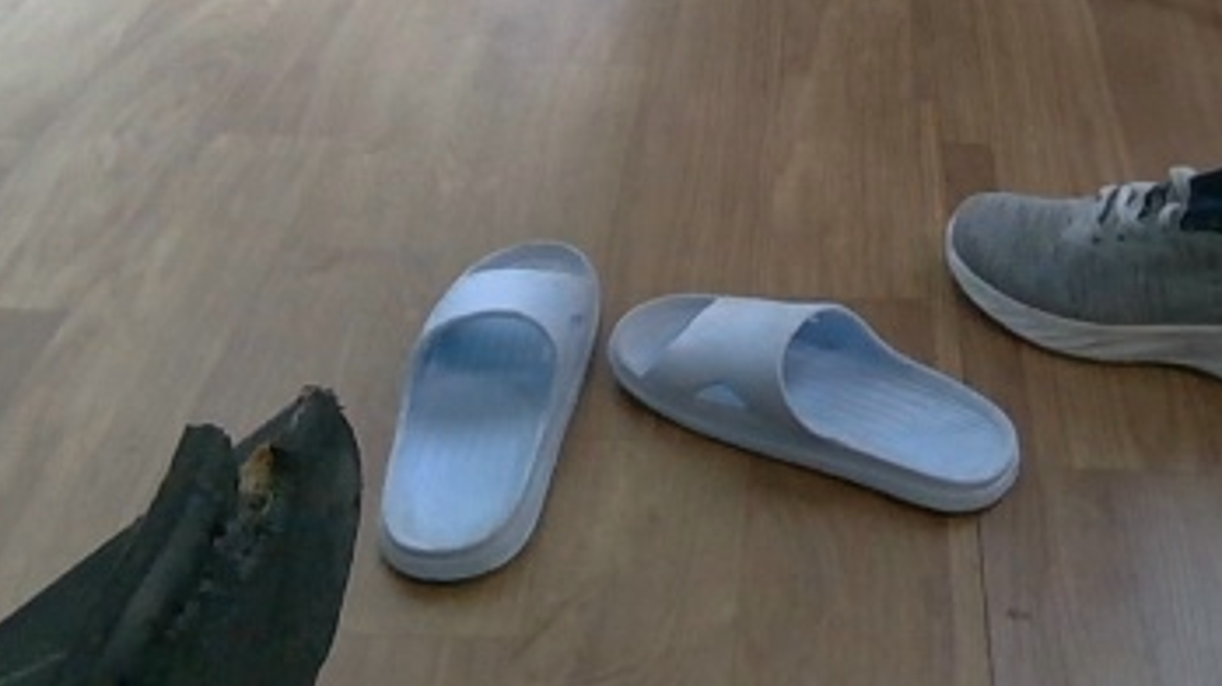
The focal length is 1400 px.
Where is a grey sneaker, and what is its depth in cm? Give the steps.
Location: (1195, 267)
Edge pixels: (1156, 362), (1196, 177)
Size in pixels = √((1196 - 1156)² + (362 - 177)²) = 189 px
Physical size ≈ 10.9 cm
Depth = focal length · physical size / size in pixels = 1400 · 10.9 / 189 = 80.7 cm
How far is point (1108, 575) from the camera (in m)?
0.698
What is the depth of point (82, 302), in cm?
84.8
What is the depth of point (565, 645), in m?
0.662
